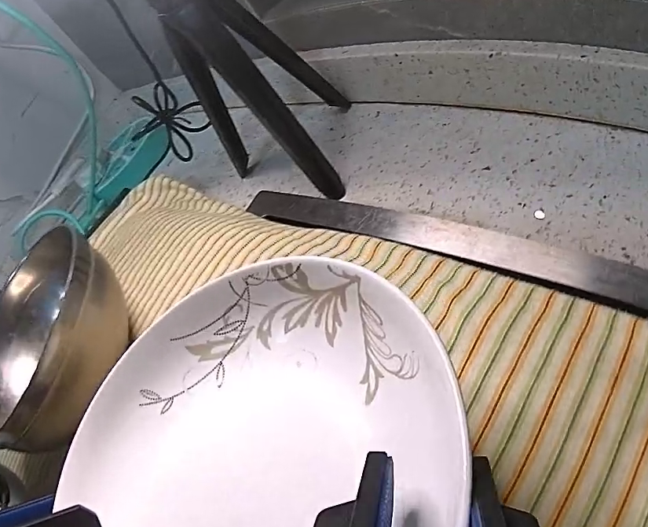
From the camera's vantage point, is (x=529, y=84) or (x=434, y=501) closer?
(x=434, y=501)

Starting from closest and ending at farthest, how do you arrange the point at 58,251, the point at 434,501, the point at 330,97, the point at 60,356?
the point at 434,501
the point at 60,356
the point at 58,251
the point at 330,97

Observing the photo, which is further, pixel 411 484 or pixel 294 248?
pixel 294 248

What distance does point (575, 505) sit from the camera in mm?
125

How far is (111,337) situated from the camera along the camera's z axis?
25.6 cm

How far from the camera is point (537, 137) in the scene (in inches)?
10.53

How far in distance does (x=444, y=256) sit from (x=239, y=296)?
0.114 metres

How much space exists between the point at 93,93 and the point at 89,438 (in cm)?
57.5

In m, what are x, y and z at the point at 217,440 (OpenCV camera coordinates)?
(-0.043, 0.067, 0.177)

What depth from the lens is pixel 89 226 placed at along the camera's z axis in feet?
1.609

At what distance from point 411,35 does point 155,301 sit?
0.240m

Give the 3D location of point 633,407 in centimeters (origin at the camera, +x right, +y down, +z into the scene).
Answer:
(10.3, 4.6, 13.3)

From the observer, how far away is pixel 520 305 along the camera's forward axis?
0.600 feet

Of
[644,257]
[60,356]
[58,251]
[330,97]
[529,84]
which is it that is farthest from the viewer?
[330,97]

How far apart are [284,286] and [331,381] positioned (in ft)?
0.130

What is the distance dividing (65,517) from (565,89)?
326 mm

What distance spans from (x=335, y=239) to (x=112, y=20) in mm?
431

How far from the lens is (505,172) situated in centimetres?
26.3

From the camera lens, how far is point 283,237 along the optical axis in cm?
28.2

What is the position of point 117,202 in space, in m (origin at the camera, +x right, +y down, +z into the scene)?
(-0.202, -0.065, 0.440)

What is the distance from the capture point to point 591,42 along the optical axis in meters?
0.220

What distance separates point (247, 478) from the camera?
16.1 cm

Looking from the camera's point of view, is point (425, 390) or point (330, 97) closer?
point (425, 390)
